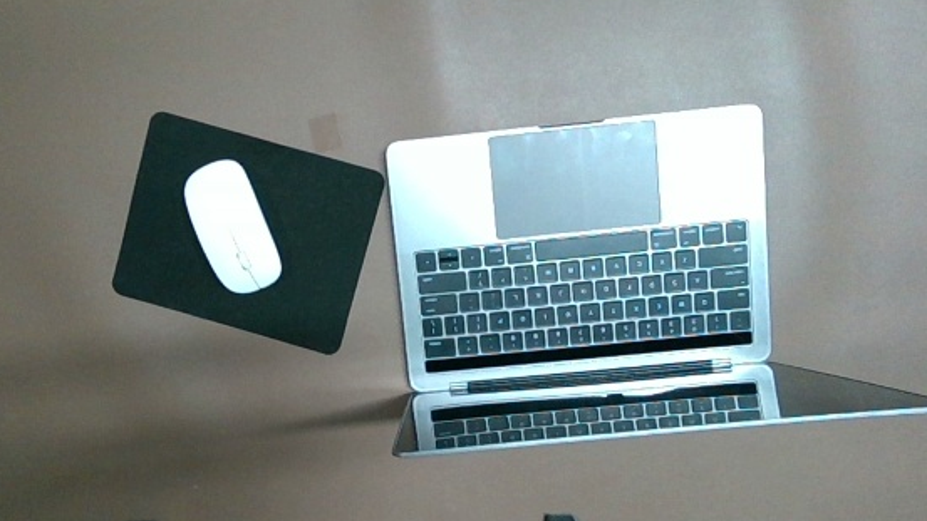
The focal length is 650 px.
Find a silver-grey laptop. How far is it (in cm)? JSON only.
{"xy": [582, 262], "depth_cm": 53.3}
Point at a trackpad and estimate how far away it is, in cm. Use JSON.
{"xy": [582, 178], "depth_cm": 52.6}
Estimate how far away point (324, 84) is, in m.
0.533
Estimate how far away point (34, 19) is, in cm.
54.0
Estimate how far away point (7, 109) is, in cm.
54.9
